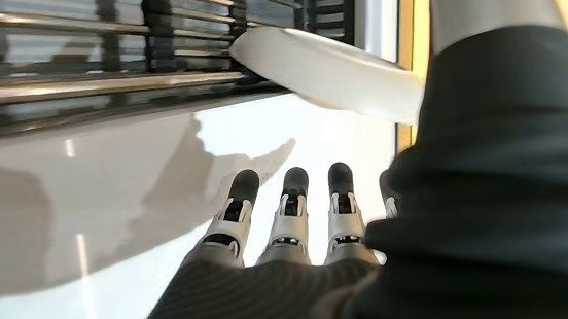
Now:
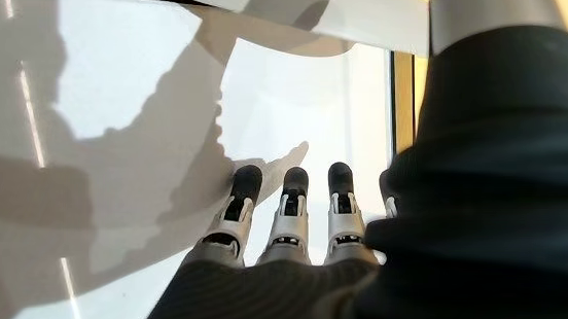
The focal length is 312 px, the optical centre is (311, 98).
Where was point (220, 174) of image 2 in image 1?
hidden
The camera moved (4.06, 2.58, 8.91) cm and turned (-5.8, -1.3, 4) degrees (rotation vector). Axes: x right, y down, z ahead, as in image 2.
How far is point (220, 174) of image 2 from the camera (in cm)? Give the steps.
Same point in image 1: hidden, so can't triangulate
Estimated depth ≈ 15.7 cm
